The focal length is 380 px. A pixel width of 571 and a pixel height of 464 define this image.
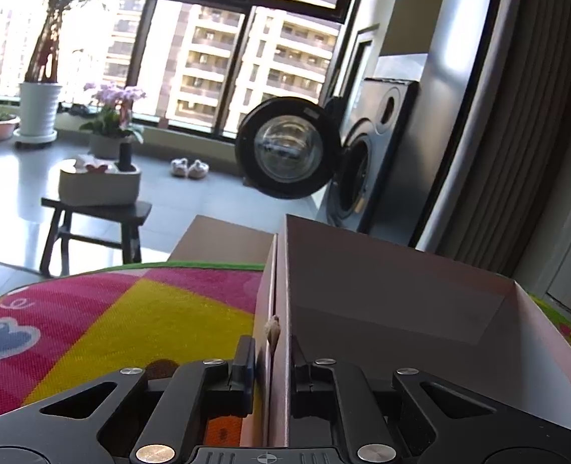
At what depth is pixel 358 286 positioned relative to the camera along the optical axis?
0.815 ft

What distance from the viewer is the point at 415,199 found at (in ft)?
3.387

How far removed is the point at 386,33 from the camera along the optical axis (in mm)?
1616

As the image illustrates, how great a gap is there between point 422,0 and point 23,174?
2200mm

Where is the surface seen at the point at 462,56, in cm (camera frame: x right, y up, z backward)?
(49.8, 49.5, -88.3)

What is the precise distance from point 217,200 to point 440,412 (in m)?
1.997

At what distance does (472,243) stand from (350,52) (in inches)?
71.13

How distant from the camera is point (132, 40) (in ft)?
7.308

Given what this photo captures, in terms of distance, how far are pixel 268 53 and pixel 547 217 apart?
6.959 ft

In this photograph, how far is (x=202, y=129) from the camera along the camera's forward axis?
8.460 feet

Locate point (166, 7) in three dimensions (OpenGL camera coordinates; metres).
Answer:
(-0.805, 1.591, -2.188)

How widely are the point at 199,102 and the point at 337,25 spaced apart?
1.109m

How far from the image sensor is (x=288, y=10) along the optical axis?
217.6 cm

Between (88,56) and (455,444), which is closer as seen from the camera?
(455,444)

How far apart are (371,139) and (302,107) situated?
0.433 m

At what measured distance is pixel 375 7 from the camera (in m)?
1.898

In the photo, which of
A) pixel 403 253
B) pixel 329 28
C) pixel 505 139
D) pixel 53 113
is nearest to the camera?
pixel 403 253

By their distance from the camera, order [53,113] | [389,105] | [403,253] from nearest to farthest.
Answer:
[403,253]
[389,105]
[53,113]

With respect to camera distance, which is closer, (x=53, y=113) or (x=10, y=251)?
(x=10, y=251)

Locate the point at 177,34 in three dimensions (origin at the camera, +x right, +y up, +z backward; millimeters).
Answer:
(-732, 1390, -2281)

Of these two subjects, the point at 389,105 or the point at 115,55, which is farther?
the point at 115,55

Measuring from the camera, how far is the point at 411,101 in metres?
1.167

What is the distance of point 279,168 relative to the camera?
183.9cm
